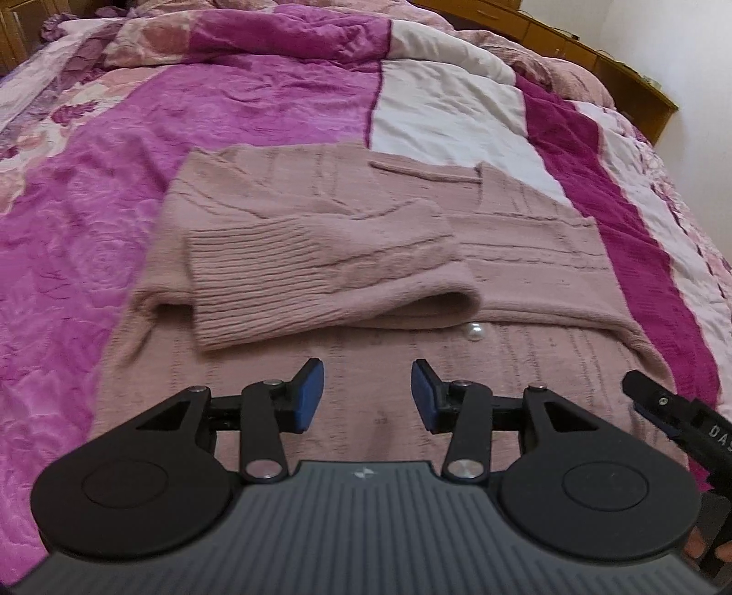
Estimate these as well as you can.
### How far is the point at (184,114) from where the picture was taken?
about 346 millimetres

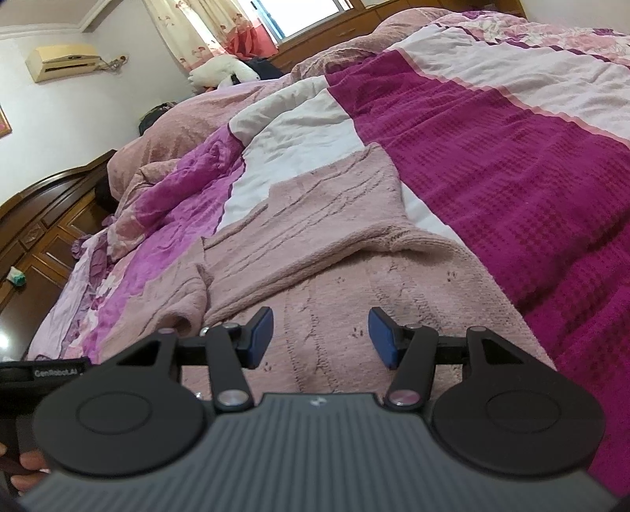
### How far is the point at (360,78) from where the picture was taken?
about 546 millimetres

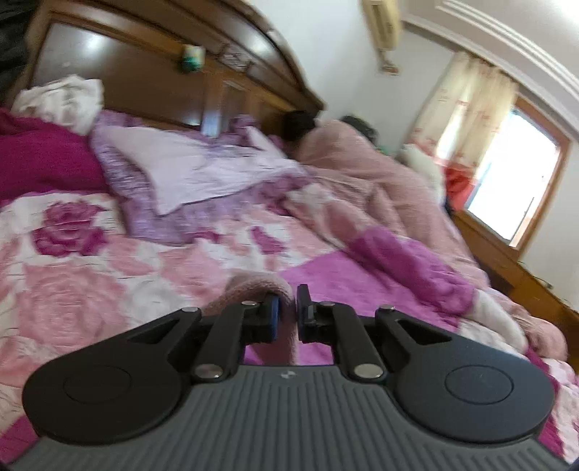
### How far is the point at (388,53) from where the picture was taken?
about 2290 millimetres

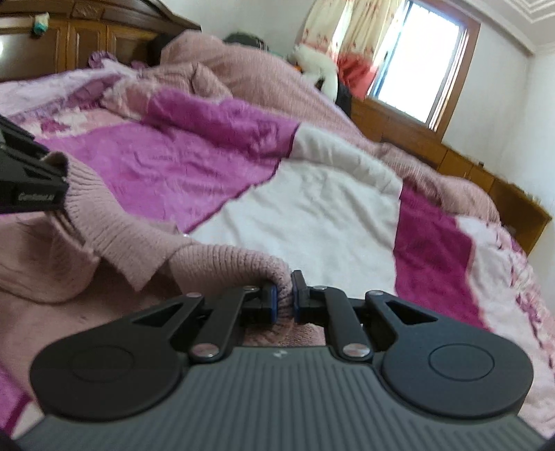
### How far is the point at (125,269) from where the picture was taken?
about 134 millimetres

